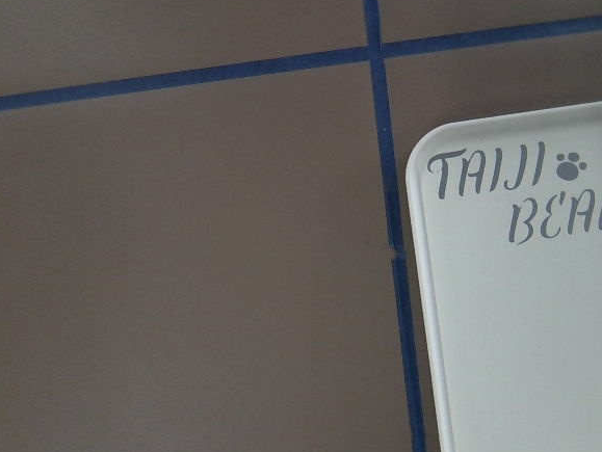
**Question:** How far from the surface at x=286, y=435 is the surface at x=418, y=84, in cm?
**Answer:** approx. 26.2 cm

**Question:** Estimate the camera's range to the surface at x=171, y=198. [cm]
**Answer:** approx. 34.2 cm

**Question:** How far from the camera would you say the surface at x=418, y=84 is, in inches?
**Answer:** approx. 12.8 in

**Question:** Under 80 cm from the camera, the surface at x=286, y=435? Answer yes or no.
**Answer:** yes

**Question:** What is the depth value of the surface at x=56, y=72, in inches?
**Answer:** approx. 13.5 in

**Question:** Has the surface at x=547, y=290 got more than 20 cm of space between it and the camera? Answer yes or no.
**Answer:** yes

